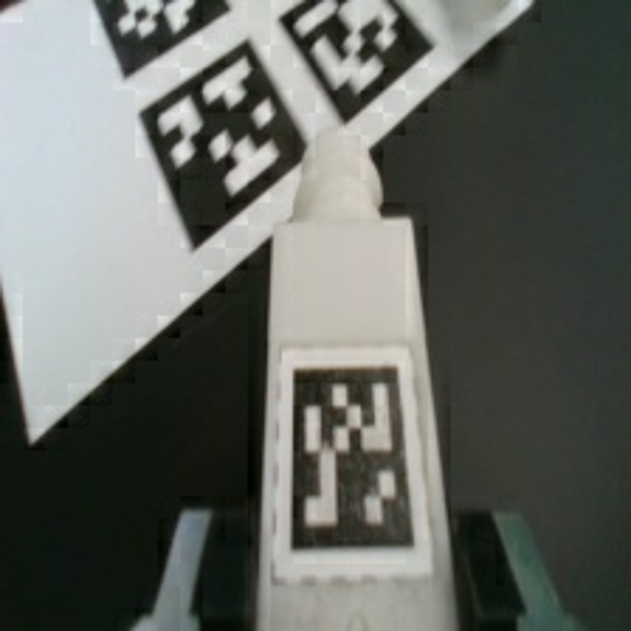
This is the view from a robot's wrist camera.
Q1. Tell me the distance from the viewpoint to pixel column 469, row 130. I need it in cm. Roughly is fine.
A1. It's about 17 cm away.

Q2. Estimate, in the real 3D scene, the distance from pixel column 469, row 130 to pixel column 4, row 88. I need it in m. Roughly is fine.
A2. Straight line: 0.18 m.

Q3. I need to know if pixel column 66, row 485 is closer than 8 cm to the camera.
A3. No

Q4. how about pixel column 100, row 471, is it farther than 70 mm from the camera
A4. Yes

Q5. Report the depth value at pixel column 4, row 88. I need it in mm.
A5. I'd estimate 174 mm.

